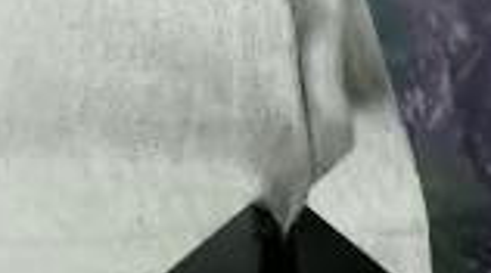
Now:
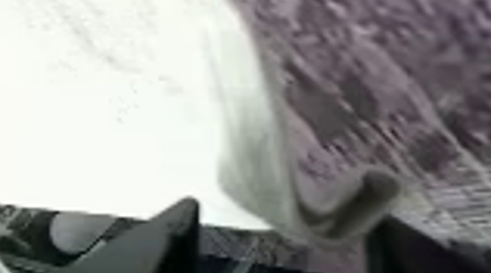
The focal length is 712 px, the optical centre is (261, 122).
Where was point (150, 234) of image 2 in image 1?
on the gripper
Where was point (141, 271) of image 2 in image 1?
on the gripper
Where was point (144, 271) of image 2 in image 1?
on the gripper
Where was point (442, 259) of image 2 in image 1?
on the gripper
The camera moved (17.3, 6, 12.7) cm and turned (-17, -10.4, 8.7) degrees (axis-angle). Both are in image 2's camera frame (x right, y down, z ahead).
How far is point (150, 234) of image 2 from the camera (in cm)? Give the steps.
In image 1: it moves with the camera, so can't triangulate
Depth by eye: about 17.0 cm
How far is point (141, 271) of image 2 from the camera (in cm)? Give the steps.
In image 1: it moves with the camera, so can't triangulate
Depth by eye: about 15.5 cm
